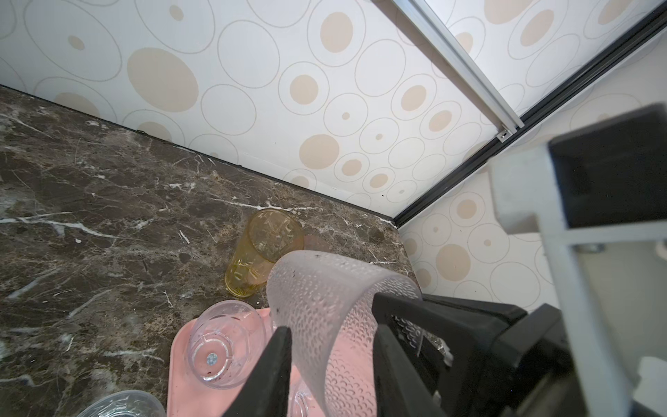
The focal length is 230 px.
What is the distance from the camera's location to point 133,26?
1.164 feet

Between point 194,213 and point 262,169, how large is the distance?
22.3 centimetres

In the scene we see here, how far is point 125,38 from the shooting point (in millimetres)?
363

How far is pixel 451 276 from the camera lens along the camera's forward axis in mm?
713

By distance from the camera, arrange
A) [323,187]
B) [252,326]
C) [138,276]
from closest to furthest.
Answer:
[252,326] → [138,276] → [323,187]

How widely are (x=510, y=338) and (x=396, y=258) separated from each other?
64.2 centimetres

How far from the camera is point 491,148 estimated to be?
679mm

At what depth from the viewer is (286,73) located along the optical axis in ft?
1.468

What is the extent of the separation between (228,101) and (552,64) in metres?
0.720

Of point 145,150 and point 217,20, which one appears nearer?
point 217,20

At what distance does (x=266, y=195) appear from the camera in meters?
0.544

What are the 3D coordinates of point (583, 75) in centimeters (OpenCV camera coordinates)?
(58.8, -29.1, 54.3)

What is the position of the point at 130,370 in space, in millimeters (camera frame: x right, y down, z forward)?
(-229, 173, 266)

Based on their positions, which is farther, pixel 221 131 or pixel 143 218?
pixel 221 131

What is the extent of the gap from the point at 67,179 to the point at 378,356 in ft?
1.551

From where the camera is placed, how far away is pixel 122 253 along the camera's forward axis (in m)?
0.322

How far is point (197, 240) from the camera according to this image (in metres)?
0.394
